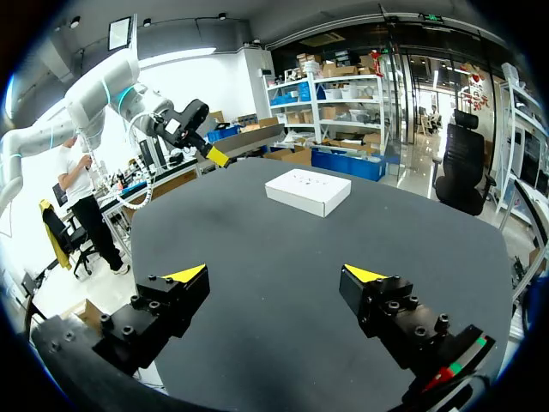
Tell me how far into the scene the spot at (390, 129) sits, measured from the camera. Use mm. 2007
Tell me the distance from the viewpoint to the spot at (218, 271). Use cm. 30.7
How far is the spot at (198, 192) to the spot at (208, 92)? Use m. 3.281
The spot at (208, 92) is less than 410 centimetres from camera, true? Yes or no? Yes.
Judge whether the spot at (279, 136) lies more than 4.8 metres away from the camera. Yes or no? No.
